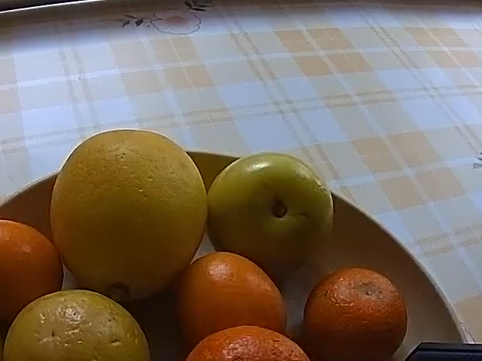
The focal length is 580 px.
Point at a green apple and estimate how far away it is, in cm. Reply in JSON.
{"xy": [268, 209], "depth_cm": 20.2}
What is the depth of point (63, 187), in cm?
18.7
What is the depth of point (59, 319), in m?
0.156
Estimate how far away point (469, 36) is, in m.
0.403
